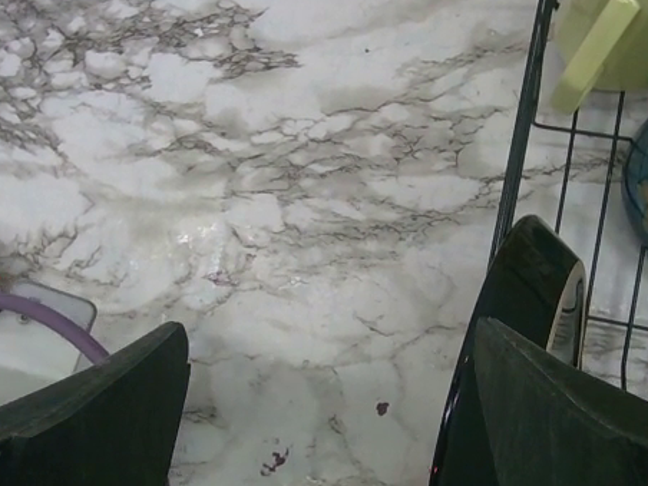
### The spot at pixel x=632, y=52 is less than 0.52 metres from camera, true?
Yes.

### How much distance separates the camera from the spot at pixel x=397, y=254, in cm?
38.5 centimetres.

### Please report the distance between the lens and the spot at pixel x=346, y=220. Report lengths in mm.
398 millimetres.

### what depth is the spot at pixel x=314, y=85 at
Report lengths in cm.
42.3 centimetres.

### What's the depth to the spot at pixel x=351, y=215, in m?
0.398 metres.

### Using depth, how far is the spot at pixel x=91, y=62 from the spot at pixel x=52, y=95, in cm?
4.2 centimetres.

